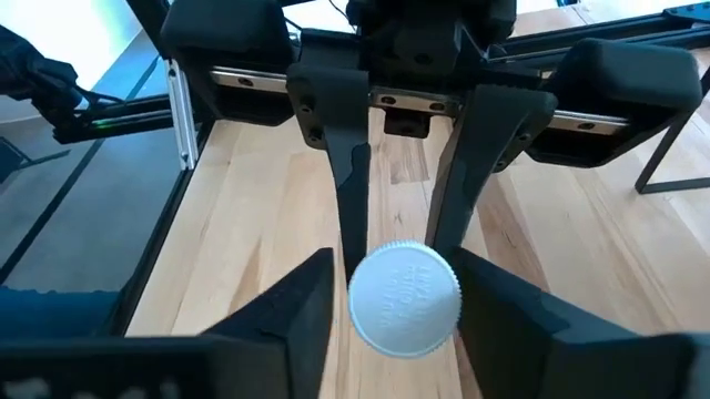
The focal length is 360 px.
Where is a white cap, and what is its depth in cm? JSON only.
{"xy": [403, 289], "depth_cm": 9.5}
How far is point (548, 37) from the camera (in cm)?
52.1
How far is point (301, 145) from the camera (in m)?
0.49
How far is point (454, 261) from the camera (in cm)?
9.9
